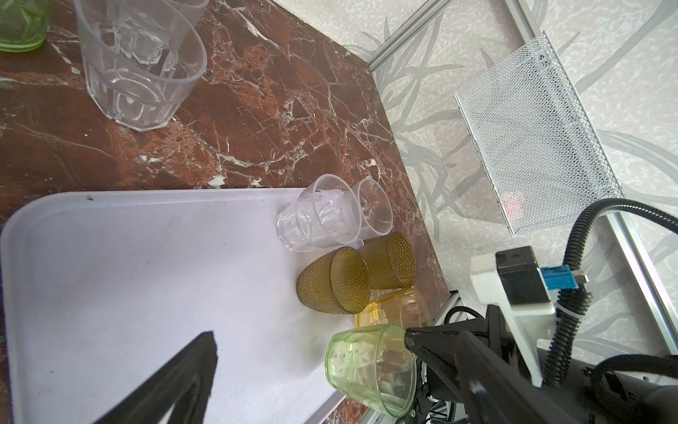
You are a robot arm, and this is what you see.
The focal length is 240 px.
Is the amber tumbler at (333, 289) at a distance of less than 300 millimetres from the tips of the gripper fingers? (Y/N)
Y
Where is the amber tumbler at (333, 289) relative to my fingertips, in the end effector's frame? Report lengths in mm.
Left 3 millimetres / down 98 millimetres / forward 133 millimetres
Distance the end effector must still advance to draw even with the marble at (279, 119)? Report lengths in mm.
357 millimetres
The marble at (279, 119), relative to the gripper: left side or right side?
Left
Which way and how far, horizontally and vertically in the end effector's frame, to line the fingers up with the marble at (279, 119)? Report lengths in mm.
Left 93 millimetres / up 37 millimetres
